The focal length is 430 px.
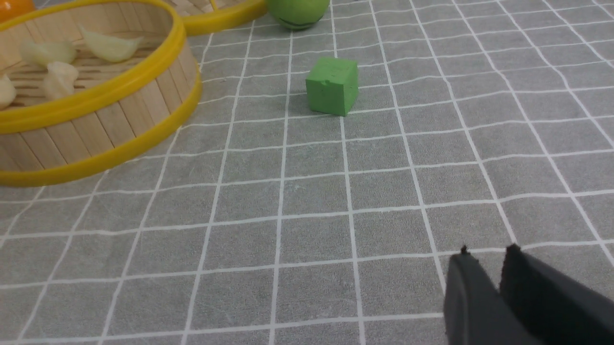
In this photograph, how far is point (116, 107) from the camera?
0.336 metres

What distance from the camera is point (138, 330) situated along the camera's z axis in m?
0.247

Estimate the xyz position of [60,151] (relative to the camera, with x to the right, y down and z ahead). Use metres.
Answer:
(-0.197, -0.023, 0.336)

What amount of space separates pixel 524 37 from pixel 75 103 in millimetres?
420

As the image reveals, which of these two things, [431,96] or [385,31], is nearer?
[431,96]

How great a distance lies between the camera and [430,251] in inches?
10.42

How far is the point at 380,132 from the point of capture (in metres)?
0.357

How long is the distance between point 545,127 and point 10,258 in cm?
40.0

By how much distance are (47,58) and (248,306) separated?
361 mm

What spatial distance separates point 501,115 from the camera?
35.6 centimetres

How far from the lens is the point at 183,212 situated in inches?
12.34

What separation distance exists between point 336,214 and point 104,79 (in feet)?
0.934

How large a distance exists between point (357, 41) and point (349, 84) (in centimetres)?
13.7

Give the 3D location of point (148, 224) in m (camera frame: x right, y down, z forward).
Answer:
(-0.118, 0.031, 0.308)

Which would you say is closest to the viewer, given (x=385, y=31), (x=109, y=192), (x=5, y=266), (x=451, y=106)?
(x=5, y=266)

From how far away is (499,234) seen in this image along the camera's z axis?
0.269 metres

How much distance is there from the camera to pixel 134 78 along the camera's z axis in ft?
1.115

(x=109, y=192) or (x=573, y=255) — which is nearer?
(x=573, y=255)

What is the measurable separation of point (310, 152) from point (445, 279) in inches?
5.85

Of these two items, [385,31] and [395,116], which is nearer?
[395,116]

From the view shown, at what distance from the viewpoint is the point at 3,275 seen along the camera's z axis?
28.6 centimetres

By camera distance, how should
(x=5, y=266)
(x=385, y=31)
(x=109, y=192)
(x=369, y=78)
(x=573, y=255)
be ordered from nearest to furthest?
(x=573, y=255) → (x=5, y=266) → (x=109, y=192) → (x=369, y=78) → (x=385, y=31)

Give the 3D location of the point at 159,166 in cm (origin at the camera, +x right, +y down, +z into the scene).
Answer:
(-12.7, -1.1, 35.4)
